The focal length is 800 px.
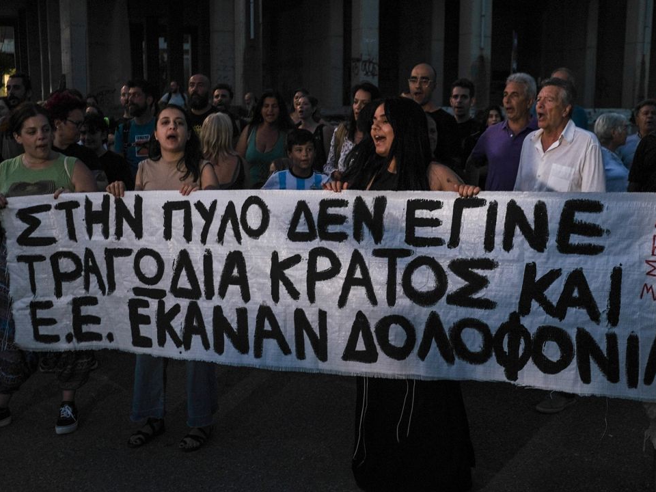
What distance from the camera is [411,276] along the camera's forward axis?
3708 millimetres

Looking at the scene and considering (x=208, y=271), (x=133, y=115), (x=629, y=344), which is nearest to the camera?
(x=629, y=344)

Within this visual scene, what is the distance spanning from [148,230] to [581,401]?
2866 millimetres

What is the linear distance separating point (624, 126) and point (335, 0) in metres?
19.5

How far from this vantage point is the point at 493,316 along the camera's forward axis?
3.60 metres

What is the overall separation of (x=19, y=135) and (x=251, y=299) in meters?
1.71

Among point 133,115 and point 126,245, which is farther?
point 133,115

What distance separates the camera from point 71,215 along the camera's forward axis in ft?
14.3

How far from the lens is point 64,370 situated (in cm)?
456

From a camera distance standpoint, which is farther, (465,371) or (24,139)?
(24,139)

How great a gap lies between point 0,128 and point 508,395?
464 centimetres

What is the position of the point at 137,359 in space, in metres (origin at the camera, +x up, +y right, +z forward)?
(-0.61, -1.03, 4.32)

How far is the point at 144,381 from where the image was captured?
4334 millimetres

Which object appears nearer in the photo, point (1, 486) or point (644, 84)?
point (1, 486)

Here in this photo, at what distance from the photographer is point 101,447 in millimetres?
4279

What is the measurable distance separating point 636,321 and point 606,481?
0.89 meters

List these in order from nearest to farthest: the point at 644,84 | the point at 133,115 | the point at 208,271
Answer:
the point at 208,271, the point at 133,115, the point at 644,84

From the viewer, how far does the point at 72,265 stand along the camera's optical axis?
438 cm

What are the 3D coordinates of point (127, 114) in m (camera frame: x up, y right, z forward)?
(1.42, -2.17, 8.64)

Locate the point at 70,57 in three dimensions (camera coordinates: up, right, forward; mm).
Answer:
(4803, -6557, 20333)

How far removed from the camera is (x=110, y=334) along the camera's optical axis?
14.2ft

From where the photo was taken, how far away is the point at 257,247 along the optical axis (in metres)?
4.00

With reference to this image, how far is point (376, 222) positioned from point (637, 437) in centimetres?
196
